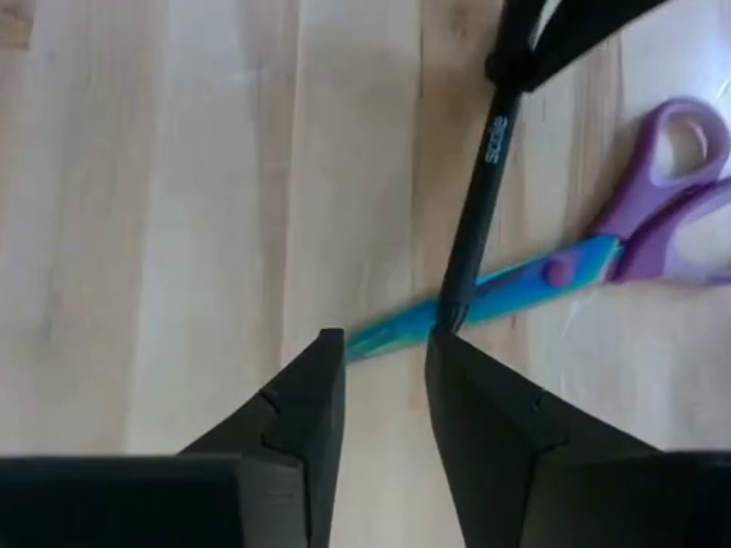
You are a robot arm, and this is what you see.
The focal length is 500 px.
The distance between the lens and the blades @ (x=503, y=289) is 17.2 cm.
